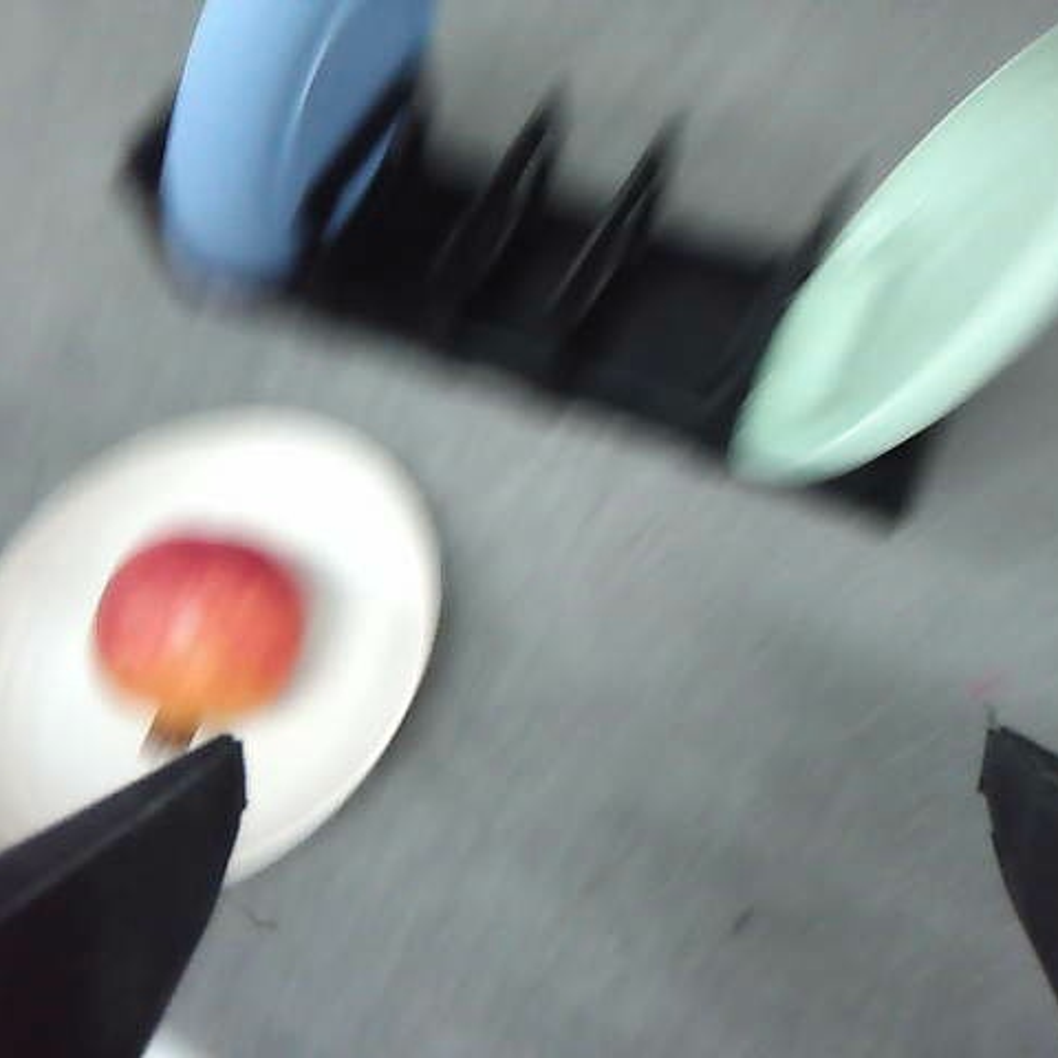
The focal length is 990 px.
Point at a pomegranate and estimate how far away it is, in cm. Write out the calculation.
Position in the image: (201, 624)
Endpoints: (162, 539), (239, 717)
Span in pixels = √((239 − 162)² + (717 − 539)²) = 194 px
Actual span ≈ 7.4 cm
Distance = focal length × actual span ÷ span in pixels = 990 × 7.4 ÷ 194 = 37.8 cm
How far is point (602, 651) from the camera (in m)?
0.418
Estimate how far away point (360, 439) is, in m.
0.481
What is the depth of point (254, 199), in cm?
41.8
